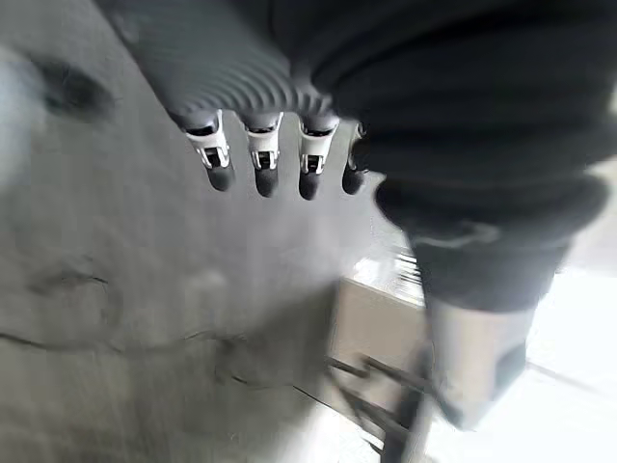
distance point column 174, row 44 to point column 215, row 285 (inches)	36.5
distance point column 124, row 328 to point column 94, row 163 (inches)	15.5
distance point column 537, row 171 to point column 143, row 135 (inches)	29.3
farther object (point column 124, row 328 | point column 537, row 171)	point column 124, row 328
